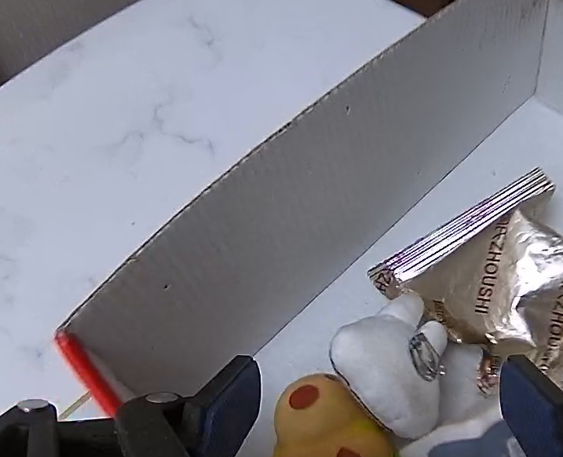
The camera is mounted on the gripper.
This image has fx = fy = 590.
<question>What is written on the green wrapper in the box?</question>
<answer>The wrapper is a shiny silvery-gold colour rather than green, and the letters "ZHOUSHI" can be read on it.</answer>
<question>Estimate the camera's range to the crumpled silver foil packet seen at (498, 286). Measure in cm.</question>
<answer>Approximately 22.8 cm.</answer>
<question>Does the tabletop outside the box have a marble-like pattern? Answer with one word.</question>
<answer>Yes</answer>
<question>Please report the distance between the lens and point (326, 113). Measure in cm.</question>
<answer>Roughly 21.1 cm from the viewpoint.</answer>
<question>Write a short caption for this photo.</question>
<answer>Small toys and a shiny packet in a box</answer>
